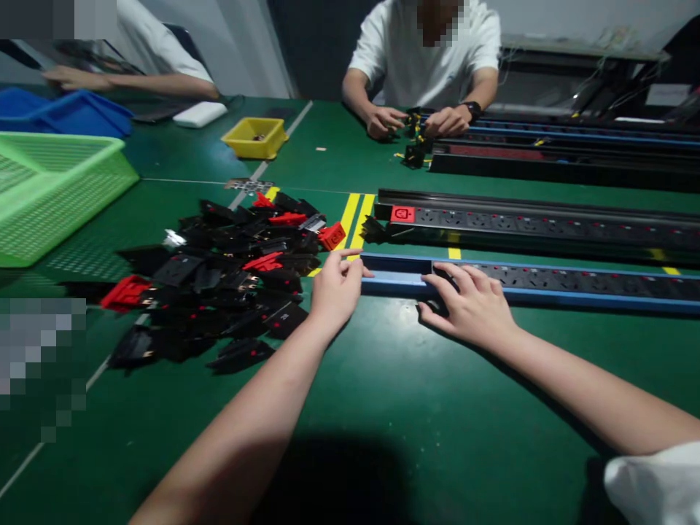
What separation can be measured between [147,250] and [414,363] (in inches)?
16.60

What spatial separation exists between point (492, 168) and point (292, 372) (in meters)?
0.620

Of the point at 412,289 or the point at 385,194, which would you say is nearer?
the point at 412,289

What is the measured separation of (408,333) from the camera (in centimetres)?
29.9

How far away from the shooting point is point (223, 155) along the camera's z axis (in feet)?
2.022

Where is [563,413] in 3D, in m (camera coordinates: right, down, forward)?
(0.235, 0.222, 0.215)

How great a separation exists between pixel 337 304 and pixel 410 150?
523 millimetres

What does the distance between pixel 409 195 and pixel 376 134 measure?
34.0cm

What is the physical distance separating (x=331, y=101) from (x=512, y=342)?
1077mm

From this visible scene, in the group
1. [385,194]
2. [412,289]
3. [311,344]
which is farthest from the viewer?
[385,194]

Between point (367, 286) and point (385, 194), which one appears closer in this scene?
point (367, 286)

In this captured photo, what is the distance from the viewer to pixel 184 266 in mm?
348

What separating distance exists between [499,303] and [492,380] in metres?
0.122

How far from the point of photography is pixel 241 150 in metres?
0.581

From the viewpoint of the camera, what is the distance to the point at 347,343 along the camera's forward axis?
0.993 feet

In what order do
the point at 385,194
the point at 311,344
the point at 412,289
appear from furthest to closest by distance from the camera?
the point at 385,194 → the point at 412,289 → the point at 311,344

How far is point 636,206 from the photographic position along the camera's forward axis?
351 mm

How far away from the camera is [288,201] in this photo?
43.8 centimetres

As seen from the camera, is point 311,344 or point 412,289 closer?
point 311,344

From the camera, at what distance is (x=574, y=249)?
0.343 meters

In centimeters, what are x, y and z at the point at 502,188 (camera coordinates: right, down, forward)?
(33.9, -21.9, 45.0)

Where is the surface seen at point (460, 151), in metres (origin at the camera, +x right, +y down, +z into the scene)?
(0.250, -0.332, 0.470)

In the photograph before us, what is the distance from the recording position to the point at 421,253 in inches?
14.75
